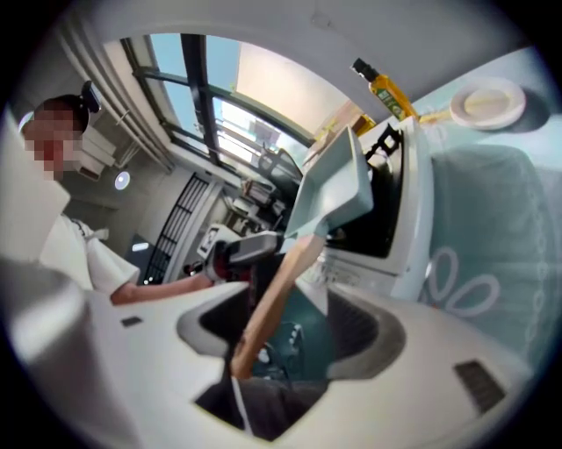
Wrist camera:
pan in view: yep
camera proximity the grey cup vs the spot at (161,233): not in the image
the spot at (183,128) depth estimate (m): 2.4
the spot at (364,209) to the spot at (188,207) dist (m): 5.4
